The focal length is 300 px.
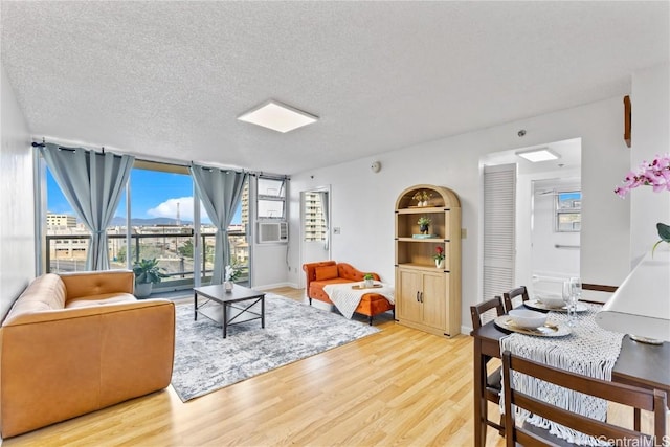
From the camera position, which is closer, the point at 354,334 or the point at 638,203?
the point at 638,203

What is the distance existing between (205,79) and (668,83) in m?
3.42

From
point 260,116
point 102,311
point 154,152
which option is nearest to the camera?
point 102,311

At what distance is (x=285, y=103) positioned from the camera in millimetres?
2795

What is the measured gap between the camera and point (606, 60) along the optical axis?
6.95 ft

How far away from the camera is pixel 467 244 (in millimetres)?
3752

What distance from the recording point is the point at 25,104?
2.82m

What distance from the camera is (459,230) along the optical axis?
3.77 metres

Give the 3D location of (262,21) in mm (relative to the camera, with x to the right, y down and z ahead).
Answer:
(-404, -1122, 1676)

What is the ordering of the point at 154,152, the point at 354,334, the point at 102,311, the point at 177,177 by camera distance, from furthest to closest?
the point at 177,177
the point at 154,152
the point at 354,334
the point at 102,311

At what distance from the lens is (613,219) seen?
2709 mm

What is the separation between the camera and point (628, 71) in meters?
2.28

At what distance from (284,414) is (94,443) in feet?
3.74

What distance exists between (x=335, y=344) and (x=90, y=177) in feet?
14.1

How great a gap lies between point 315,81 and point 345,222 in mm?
3281

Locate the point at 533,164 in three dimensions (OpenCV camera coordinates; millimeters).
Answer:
(3357, -992, 5105)

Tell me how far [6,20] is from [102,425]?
2496 mm

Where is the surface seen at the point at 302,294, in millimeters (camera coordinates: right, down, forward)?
(-636, 1373, 5820)

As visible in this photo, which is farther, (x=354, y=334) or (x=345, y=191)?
(x=345, y=191)

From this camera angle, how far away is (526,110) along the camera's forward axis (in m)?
3.01

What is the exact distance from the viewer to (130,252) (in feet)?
16.1

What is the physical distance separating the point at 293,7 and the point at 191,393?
2724 millimetres

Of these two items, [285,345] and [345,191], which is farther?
[345,191]
